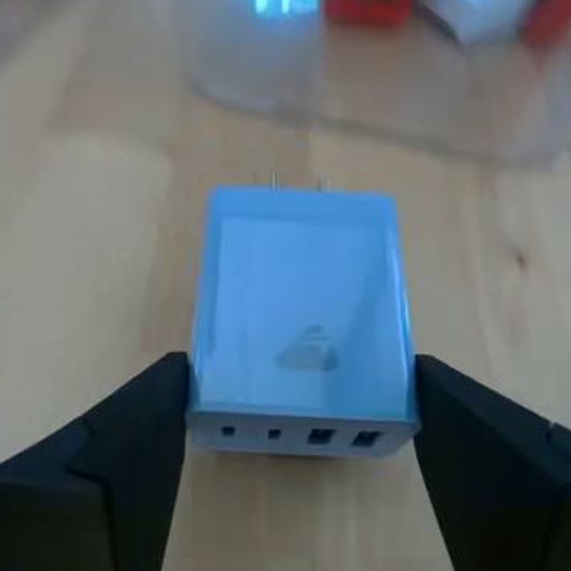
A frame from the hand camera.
**Determine whether the lavender block is narrower than 3 centimetres. Return a boolean.**
false

